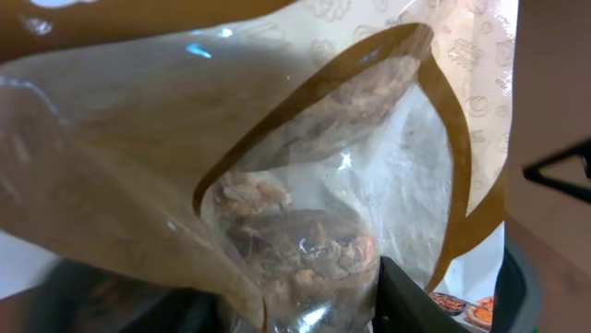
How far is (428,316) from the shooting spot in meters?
0.061

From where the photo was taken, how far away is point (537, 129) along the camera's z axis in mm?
739

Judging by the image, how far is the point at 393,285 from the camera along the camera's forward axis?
3.04 inches

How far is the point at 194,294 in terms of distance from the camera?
73 millimetres

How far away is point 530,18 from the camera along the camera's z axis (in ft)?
2.415

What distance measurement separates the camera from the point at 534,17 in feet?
2.401

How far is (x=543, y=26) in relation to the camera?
2.365ft

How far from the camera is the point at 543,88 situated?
2.387 feet
